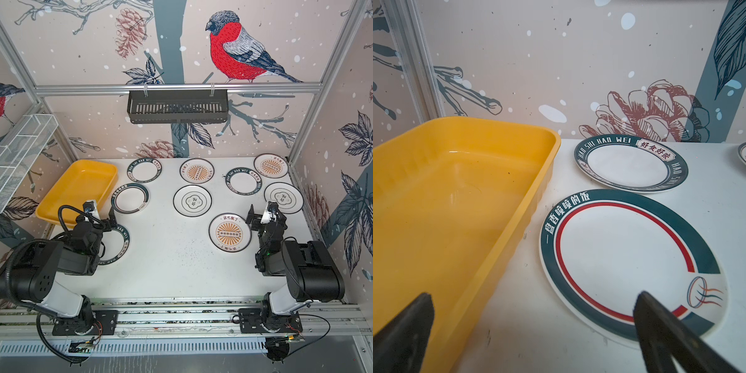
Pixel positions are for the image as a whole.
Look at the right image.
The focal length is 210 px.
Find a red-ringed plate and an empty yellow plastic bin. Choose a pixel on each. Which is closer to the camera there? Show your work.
Red-ringed plate: pixel (622, 258), depth ≈ 23.3 cm
Empty yellow plastic bin: pixel (397, 226), depth ≈ 27.3 cm
Compare the depths: 23.3 < 27.3
Closer: red-ringed plate
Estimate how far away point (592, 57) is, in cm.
40.0
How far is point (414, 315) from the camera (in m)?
0.080
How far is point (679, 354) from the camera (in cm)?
6.7
